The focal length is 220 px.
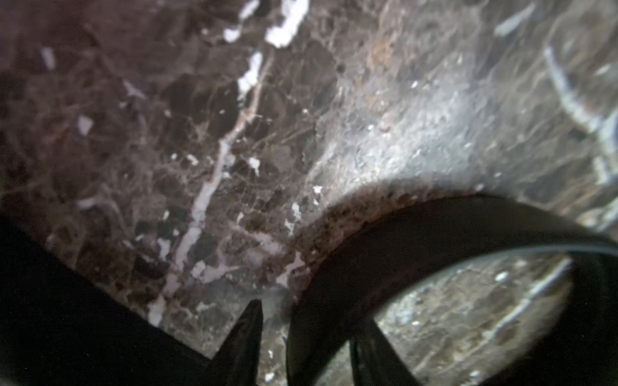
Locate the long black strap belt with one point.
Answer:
(400, 234)

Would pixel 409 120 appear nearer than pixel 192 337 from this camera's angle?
Yes

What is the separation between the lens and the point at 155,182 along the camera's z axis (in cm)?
8.4

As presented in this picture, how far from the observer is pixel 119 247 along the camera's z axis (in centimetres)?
9.1

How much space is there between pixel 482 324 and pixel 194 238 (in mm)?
160

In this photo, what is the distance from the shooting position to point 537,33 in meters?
0.076

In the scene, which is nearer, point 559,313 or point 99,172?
point 99,172

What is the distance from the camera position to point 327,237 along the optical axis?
0.317 ft

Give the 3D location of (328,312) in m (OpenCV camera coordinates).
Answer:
(0.009, 0.044, 0.082)

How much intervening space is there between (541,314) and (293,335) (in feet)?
0.467

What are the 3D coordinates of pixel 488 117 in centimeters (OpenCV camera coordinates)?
(7.2, -2.6, 8.5)

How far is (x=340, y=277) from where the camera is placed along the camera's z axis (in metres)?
0.087

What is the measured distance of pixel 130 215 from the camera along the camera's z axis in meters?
0.087

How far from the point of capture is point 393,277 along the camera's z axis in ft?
0.239

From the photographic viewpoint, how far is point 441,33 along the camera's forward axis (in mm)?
74

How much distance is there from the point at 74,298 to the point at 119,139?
0.229 feet

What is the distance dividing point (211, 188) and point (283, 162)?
3.0cm
